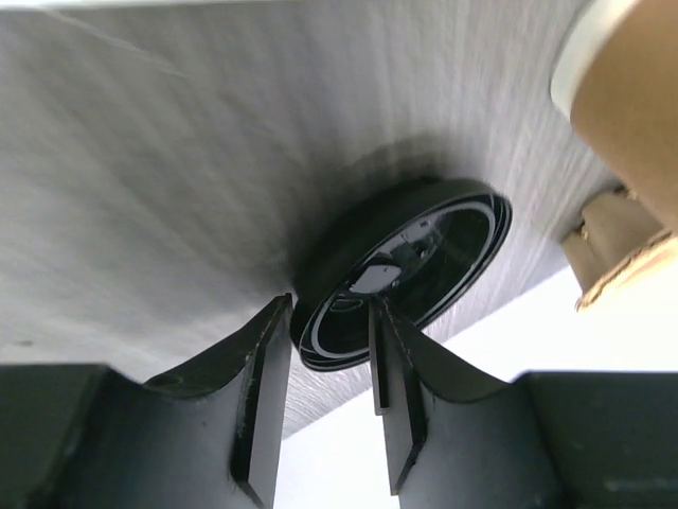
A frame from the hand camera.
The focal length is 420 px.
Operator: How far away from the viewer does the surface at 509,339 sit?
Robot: 14.9in
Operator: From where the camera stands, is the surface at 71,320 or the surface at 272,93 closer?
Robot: The surface at 272,93
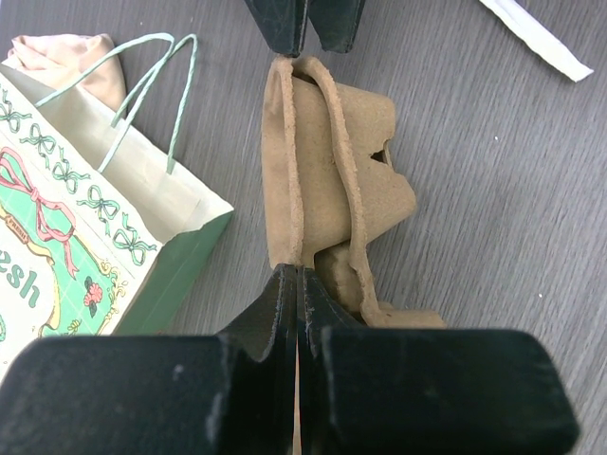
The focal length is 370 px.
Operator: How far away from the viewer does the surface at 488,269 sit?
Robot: 8.6in
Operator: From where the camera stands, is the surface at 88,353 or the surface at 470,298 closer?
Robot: The surface at 88,353
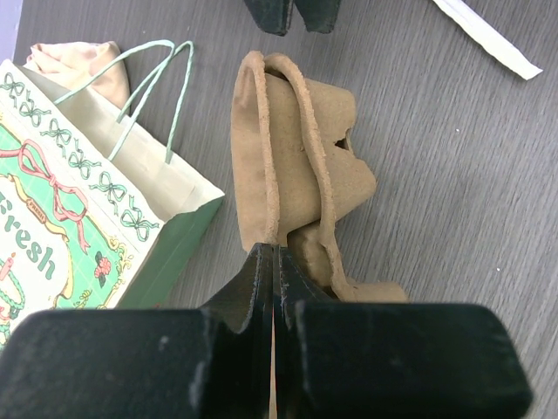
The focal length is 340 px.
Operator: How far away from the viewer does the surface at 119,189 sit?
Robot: 8.8in
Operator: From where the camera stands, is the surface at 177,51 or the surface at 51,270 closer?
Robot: The surface at 51,270
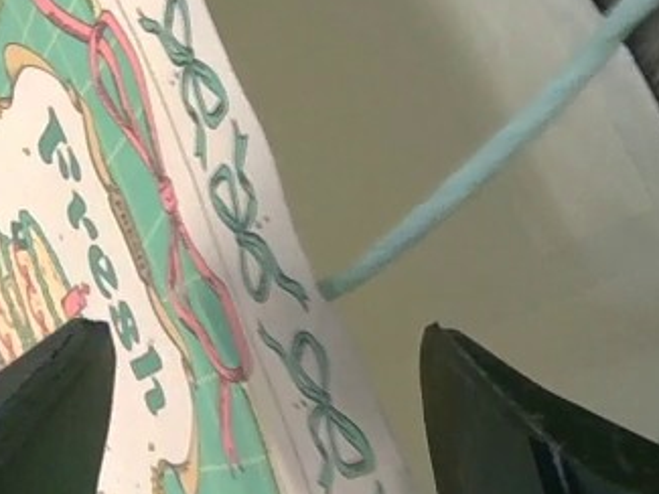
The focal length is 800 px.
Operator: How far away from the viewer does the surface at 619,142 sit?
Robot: 7.7in
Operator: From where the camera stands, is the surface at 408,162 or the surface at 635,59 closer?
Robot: The surface at 635,59
